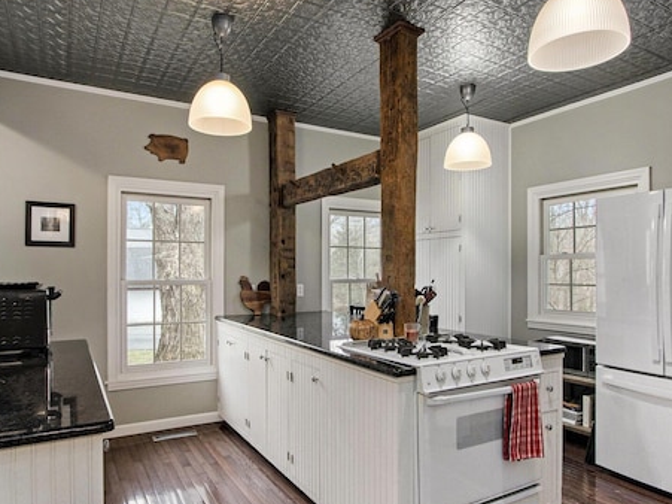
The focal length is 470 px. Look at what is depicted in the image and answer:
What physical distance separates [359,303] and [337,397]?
262 cm

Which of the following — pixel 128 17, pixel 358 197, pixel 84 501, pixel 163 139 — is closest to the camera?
pixel 84 501

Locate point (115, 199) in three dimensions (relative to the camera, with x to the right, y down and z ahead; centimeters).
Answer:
(-176, -42, 372)

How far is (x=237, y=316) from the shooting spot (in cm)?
411

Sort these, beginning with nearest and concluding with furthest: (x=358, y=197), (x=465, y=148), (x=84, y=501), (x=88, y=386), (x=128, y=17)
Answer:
(x=84, y=501) < (x=88, y=386) < (x=128, y=17) < (x=465, y=148) < (x=358, y=197)

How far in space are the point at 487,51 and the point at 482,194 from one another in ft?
4.94

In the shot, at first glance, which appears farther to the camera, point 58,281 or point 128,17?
point 58,281

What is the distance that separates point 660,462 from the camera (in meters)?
2.85

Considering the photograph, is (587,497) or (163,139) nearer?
(587,497)

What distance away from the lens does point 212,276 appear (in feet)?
13.6

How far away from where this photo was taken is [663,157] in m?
3.54

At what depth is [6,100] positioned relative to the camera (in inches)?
133

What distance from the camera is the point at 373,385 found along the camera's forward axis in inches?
83.0

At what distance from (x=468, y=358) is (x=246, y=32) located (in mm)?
2254

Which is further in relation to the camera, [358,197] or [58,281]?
[358,197]

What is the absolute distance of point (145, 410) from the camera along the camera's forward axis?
12.4ft

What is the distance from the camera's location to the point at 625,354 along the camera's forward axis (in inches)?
120

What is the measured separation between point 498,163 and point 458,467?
10.6 ft

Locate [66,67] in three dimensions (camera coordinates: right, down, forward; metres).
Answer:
(-1.91, -1.30, 3.33)

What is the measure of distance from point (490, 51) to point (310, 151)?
199 centimetres

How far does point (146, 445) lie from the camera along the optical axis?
139 inches

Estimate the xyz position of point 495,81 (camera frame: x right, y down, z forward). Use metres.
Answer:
(1.20, -1.28, 3.64)

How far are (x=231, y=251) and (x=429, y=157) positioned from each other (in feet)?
7.03
